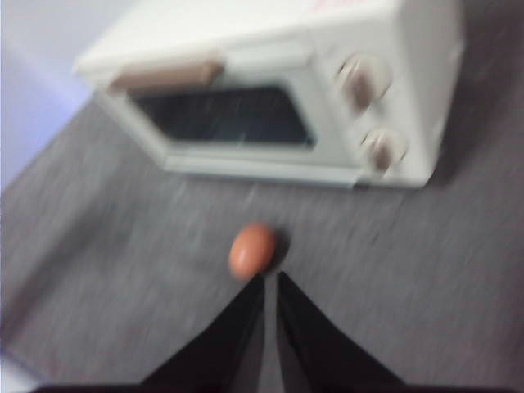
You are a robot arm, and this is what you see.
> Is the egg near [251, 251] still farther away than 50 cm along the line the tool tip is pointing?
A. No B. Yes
A
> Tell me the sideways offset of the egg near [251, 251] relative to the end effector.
0.017 m left.
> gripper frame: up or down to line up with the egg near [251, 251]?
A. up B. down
B
